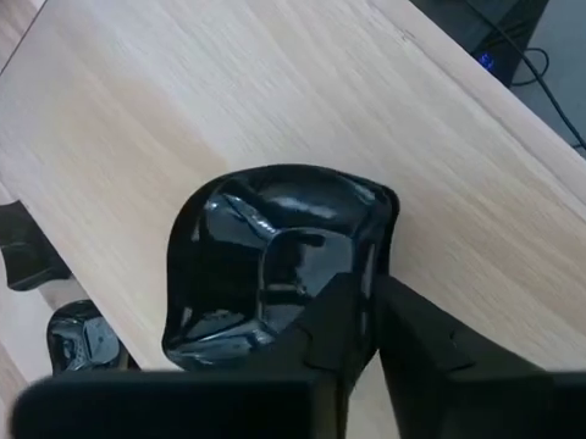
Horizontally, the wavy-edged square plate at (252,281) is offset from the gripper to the left.
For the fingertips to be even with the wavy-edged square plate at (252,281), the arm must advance 2.4 cm.
